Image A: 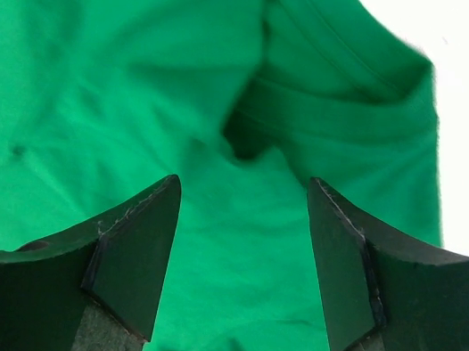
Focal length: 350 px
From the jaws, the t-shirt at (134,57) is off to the left as seen in the photo.
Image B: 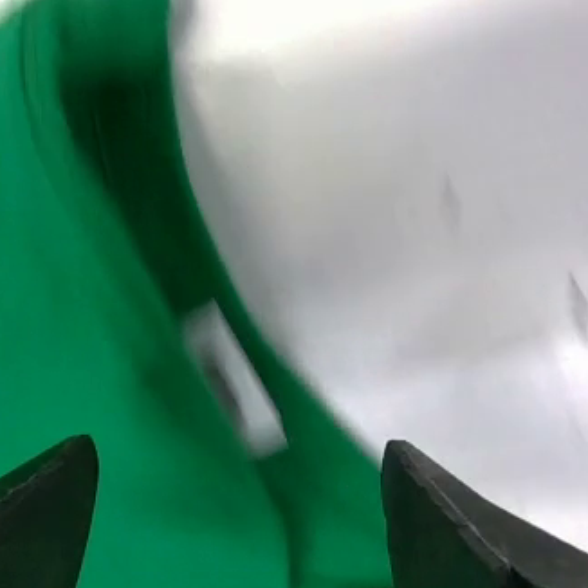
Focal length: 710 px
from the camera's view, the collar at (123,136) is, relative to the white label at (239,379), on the left.
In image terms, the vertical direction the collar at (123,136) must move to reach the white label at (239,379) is down.
